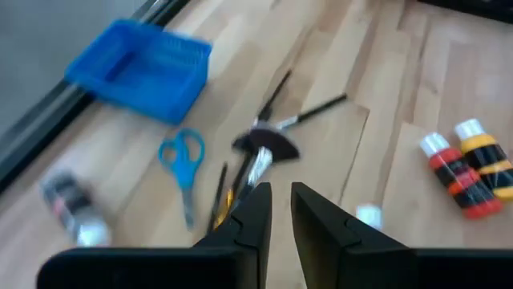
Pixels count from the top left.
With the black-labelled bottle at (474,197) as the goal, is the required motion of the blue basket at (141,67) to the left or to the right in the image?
Right.
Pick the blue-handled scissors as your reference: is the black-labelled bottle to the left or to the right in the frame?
Right.
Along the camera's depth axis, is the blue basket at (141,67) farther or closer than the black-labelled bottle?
Farther.
